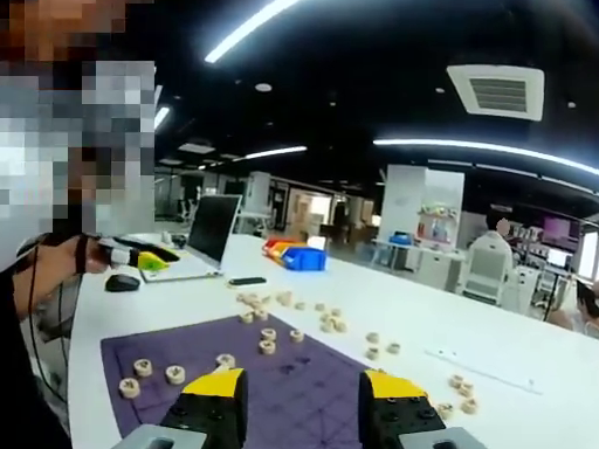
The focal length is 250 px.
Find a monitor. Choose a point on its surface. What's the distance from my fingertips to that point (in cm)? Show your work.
Where the fingertips would meet: pixel (324, 357), depth ≈ 12.8 cm
Monitor: pixel (212, 226), depth ≈ 83.5 cm
Forward = object depth - fingertip depth = 83.5 - 12.8 = 70.7 cm
Right of the fingertips ≈ -33.8 cm
Down from the fingertips ≈ -16.7 cm
Distance = √(forward² + right² + down²) = √(70.7² + (-33.8)² + (-16.7)²) = 80.1 cm
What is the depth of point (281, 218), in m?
5.361
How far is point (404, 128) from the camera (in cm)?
316.8
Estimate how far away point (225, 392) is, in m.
0.085
